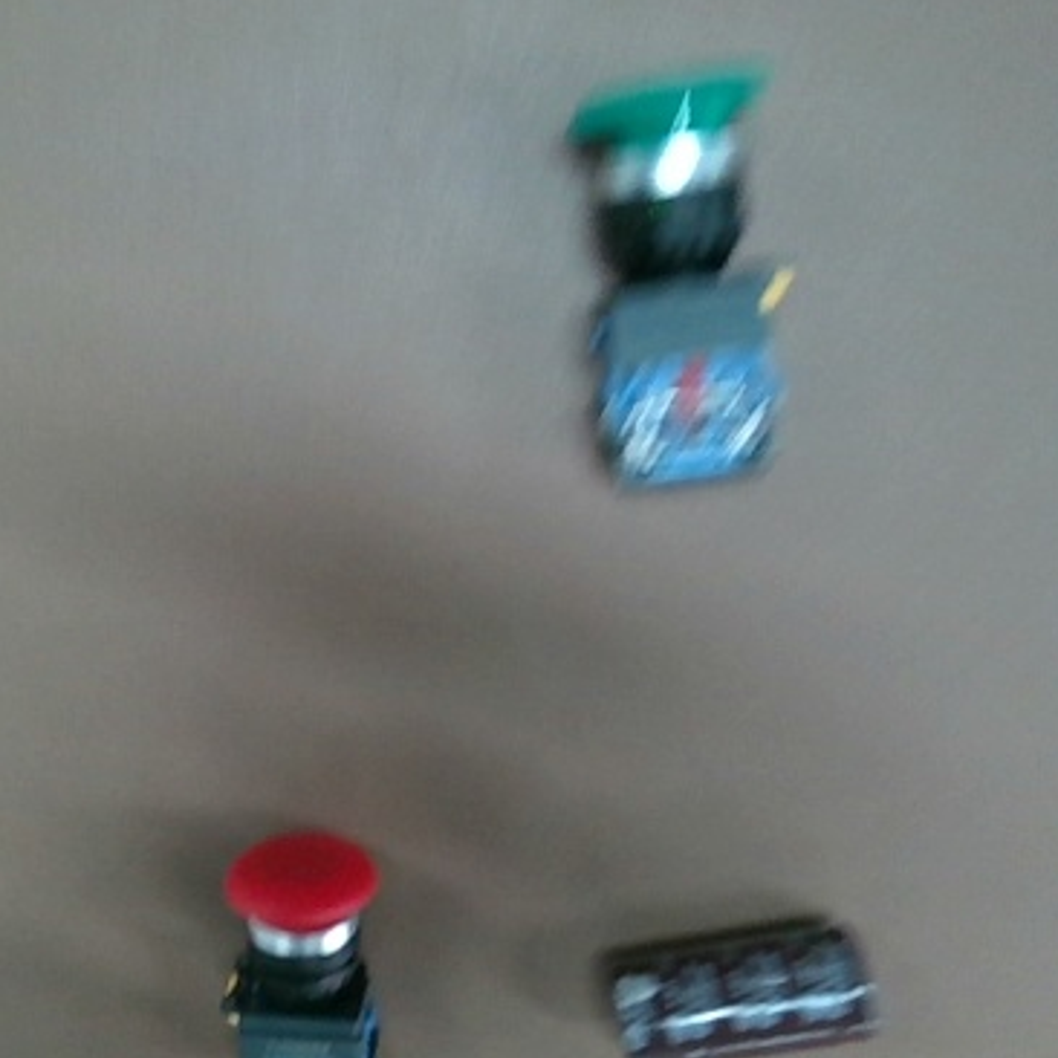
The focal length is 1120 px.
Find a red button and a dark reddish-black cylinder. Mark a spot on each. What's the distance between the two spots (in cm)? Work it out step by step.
Red button: pixel (304, 987), depth ≈ 28.1 cm
Dark reddish-black cylinder: pixel (741, 987), depth ≈ 28.0 cm
Gap across the image ≈ 11.0 cm
Depth gap = 28.1 - 28.0 = 0.1 cm
Total distance = sqrt(gap across the image^2 + depth gap^2) = sqrt(11.0^2 + 0.1^2) = 11.0 cm
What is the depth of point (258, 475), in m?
0.273
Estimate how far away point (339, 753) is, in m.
0.293
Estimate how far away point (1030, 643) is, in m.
0.269
